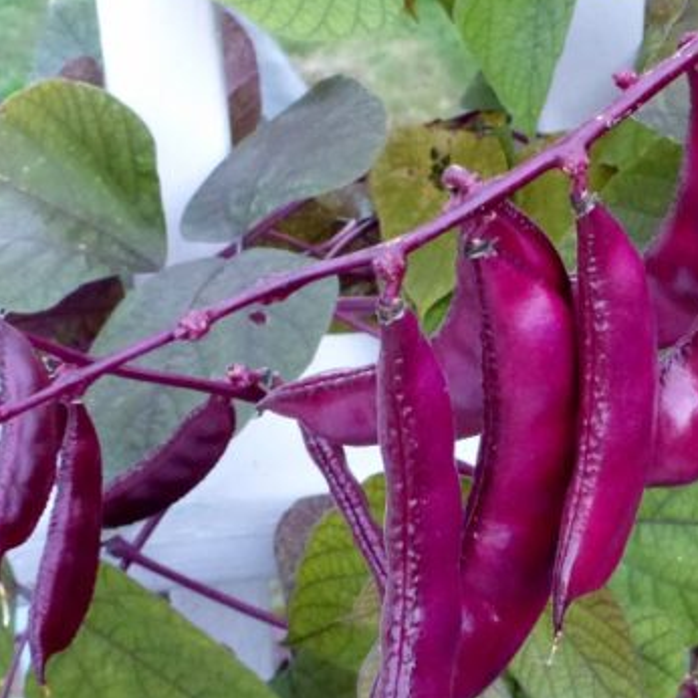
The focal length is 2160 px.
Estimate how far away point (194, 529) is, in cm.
54.6
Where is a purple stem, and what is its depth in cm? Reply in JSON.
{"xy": [196, 586], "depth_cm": 47.1}
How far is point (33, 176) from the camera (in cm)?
48.4
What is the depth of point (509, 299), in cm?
31.3
